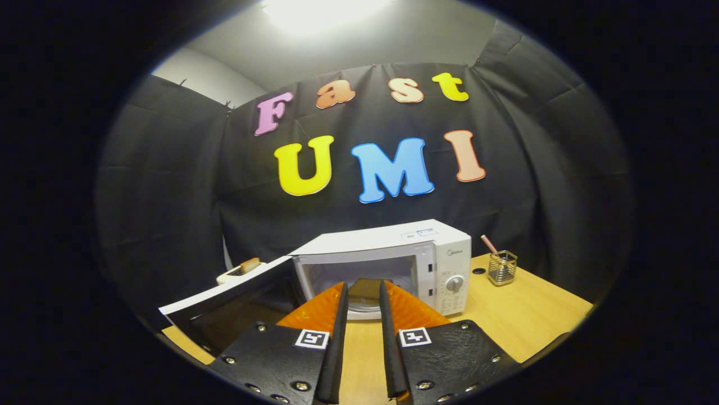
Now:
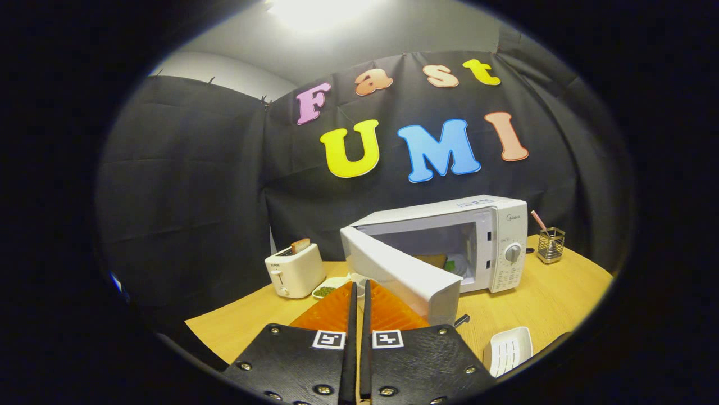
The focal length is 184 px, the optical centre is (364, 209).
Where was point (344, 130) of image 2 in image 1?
[298, 146]
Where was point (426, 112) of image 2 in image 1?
[383, 130]
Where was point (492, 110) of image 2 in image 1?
[454, 128]
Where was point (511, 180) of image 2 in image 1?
[465, 201]
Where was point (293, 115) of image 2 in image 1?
[252, 125]
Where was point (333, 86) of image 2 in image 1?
[296, 97]
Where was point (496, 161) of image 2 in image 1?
[451, 182]
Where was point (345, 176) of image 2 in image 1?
[296, 194]
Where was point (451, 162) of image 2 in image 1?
[403, 183]
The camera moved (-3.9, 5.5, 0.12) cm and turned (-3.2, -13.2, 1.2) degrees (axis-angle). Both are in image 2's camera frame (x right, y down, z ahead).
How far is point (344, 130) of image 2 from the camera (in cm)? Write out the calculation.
Same point in image 1: (298, 146)
Lens distortion: too large to triangulate
Estimated depth: about 88.7 cm
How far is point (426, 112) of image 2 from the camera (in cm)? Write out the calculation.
Same point in image 1: (383, 130)
Lens distortion: too large to triangulate
Estimated depth: about 74.3 cm
